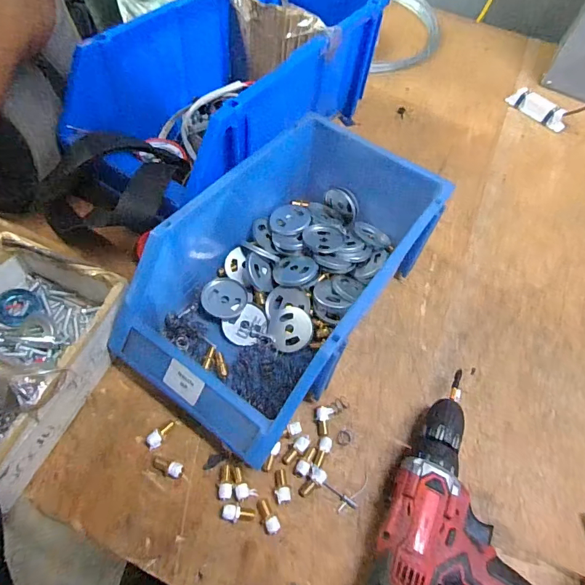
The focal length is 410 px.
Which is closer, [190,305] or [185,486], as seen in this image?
[185,486]

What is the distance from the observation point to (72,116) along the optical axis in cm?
46.8

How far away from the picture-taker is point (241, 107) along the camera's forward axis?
1.354ft

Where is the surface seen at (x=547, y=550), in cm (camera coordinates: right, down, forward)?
(23.3, 23.6, 37.0)

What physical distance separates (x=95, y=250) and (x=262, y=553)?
0.388 meters

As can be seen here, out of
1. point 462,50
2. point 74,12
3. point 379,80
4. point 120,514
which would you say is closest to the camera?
point 120,514

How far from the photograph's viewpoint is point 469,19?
39.13 inches

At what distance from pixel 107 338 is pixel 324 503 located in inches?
10.19

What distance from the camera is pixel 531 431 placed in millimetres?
431

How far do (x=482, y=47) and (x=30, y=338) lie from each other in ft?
3.474

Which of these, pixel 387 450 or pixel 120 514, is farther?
pixel 387 450

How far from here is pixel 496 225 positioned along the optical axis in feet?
1.972

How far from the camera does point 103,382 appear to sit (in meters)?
0.416

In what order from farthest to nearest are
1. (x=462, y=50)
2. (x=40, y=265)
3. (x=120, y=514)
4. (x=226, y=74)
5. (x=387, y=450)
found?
(x=462, y=50) → (x=226, y=74) → (x=40, y=265) → (x=387, y=450) → (x=120, y=514)

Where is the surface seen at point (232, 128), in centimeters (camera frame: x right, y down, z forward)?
(-6.2, -16.8, 41.5)

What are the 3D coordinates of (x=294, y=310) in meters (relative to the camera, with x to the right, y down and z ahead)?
(0.002, 0.019, 0.450)

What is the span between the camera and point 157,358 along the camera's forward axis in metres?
0.384

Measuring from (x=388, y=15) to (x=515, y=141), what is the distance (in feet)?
1.513

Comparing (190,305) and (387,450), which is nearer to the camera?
(387,450)

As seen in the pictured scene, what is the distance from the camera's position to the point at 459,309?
512mm

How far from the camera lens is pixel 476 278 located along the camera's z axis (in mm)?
542

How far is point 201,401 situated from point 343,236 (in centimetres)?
26.2

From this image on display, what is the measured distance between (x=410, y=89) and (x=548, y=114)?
0.255 metres
